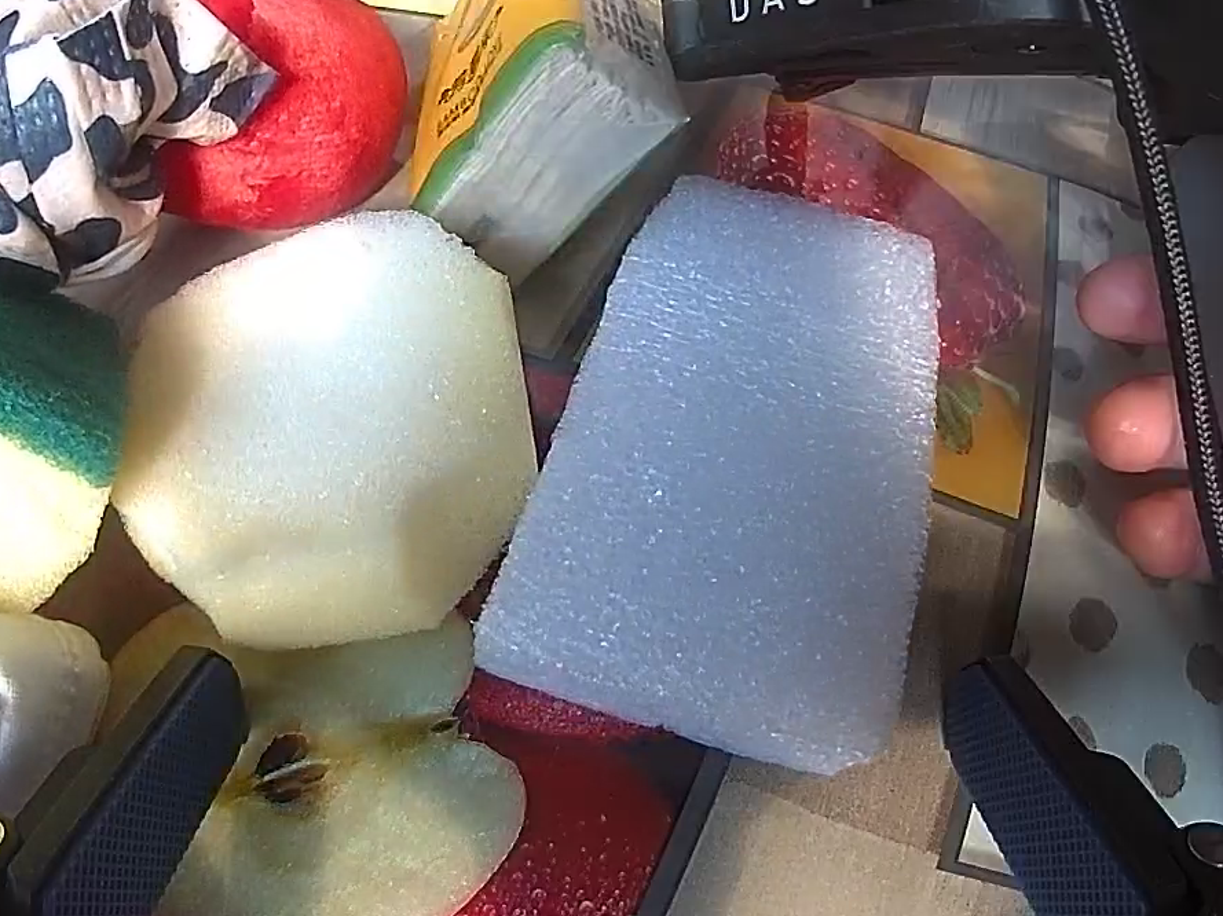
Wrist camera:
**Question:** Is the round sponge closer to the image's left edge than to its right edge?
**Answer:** yes

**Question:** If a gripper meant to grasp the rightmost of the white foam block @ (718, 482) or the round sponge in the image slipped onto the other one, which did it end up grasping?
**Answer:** the round sponge

